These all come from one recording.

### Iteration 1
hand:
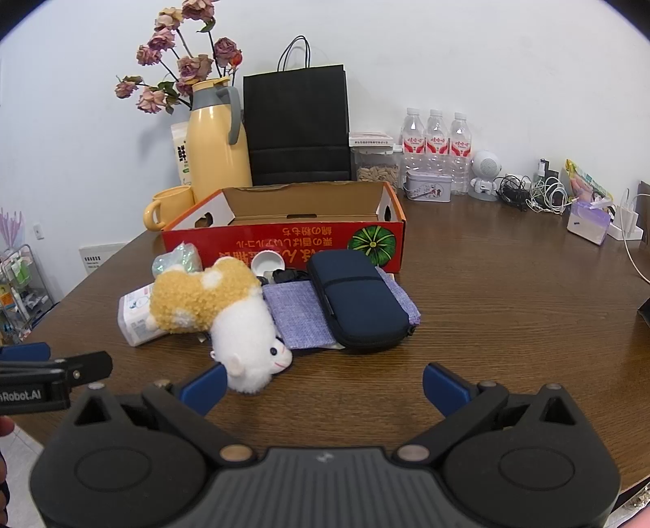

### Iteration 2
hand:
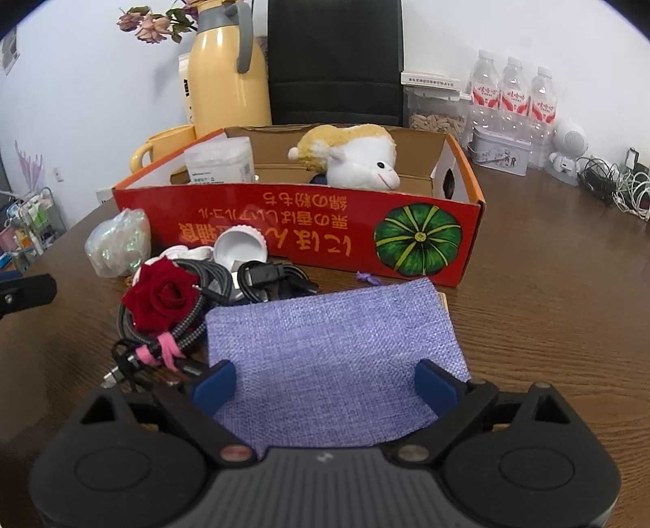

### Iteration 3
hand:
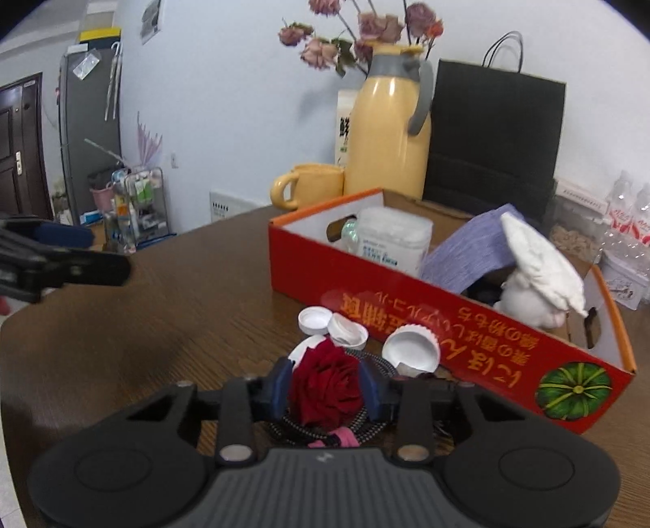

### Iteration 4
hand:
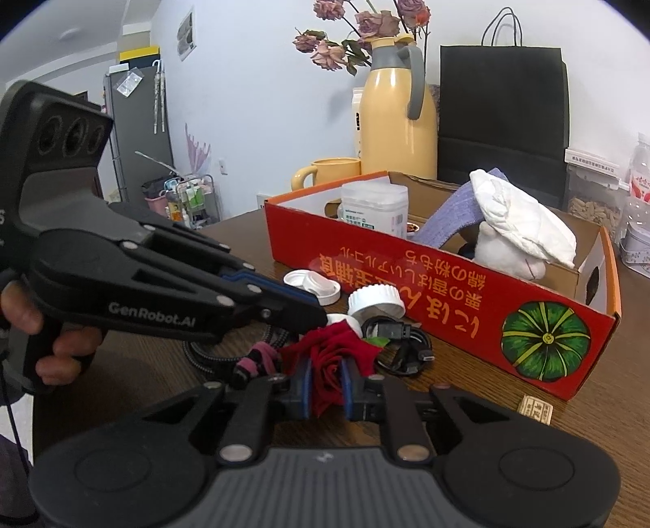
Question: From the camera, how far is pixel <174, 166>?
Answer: approx. 228.2 centimetres

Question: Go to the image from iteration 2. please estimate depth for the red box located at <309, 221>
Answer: approx. 20.7 centimetres

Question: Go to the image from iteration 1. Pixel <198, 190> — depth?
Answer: approx. 59.8 centimetres

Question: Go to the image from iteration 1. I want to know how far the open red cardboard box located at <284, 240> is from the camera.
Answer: approx. 36.6 centimetres

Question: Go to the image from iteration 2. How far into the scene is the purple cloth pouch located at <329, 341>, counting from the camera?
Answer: approx. 16.4 centimetres

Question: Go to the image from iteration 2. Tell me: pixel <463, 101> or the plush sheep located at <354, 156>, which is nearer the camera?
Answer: the plush sheep located at <354, 156>

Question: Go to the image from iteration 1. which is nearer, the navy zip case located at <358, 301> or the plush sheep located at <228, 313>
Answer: the plush sheep

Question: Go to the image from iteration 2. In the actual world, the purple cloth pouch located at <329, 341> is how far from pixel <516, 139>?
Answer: approx. 50.8 centimetres

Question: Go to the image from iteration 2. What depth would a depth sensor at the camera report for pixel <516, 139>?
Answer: approx. 40.5 centimetres

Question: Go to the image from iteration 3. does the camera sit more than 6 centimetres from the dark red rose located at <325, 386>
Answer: yes

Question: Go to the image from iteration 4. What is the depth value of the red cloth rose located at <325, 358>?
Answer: approx. 13.9 centimetres

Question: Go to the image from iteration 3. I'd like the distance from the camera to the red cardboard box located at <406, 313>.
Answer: approx. 21.5 centimetres

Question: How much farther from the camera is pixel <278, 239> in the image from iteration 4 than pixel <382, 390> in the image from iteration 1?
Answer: 8.8 centimetres

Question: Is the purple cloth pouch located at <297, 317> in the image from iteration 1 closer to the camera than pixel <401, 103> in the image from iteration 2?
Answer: yes

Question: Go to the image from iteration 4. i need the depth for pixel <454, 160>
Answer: approx. 50.6 centimetres

